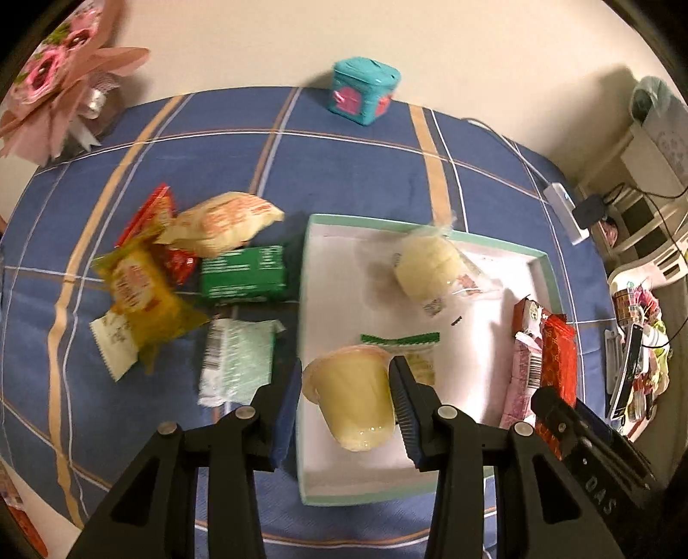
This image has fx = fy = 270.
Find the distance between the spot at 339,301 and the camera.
223 mm
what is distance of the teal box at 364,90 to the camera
264 mm
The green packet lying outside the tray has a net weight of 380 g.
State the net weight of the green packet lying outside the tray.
The green packet lying outside the tray has a net weight of 380 g.
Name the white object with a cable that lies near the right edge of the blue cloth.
A power strip or extension socket
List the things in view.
In view are a black gripper, a white tray with a green rim, various snack packets, a pale yellow cup-shaped item, a small teal container, a pink bouquet, a white socket with cables and a blue striped tablecloth.
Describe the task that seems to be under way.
The gripper seems to be moving packaged snacks into or out of a shallow tray on the table.
